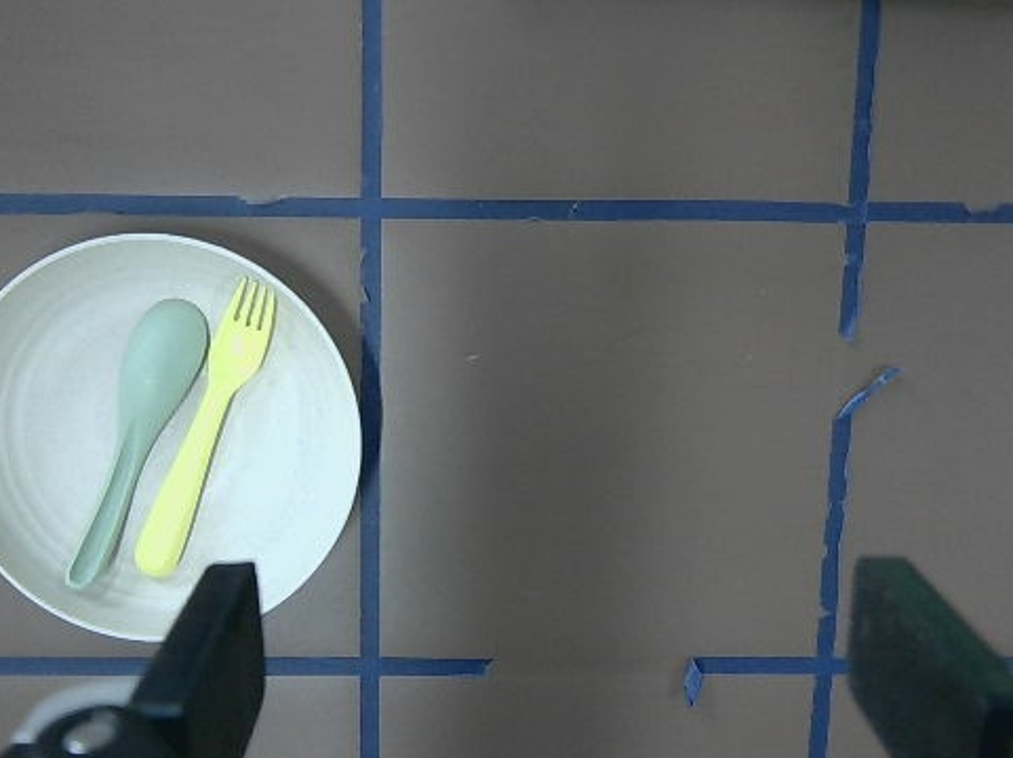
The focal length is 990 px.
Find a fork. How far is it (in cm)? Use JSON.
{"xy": [243, 335], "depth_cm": 47.6}
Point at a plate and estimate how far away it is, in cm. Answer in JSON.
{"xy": [32, 392], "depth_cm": 48.7}
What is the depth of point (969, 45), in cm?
46.9
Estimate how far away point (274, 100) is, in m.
0.47
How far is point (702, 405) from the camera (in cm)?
49.4
